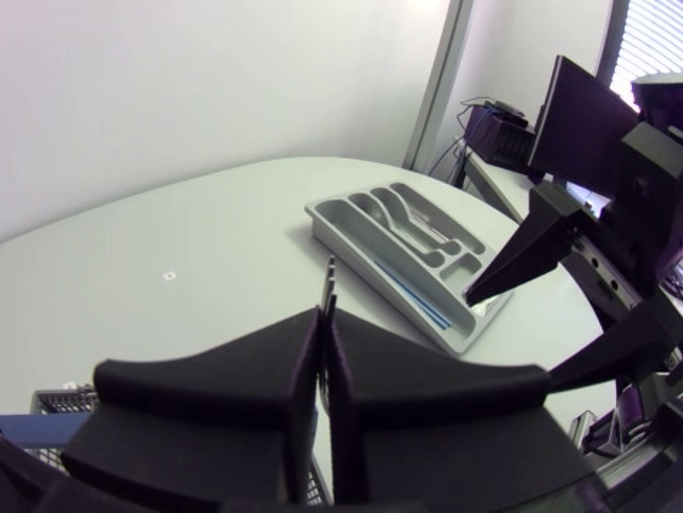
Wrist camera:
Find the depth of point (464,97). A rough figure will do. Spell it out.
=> One thousand four hundred ninety-seven millimetres.
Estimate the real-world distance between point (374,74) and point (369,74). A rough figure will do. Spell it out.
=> Thirty-two millimetres.
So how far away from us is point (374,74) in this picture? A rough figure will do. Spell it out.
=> Nine hundred twenty-two millimetres.
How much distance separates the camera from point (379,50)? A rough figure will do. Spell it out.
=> Eight hundred sixty-seven millimetres.
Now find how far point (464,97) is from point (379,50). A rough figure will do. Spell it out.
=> Eight hundred fifty-seven millimetres.
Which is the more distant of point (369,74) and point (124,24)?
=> Point (369,74).
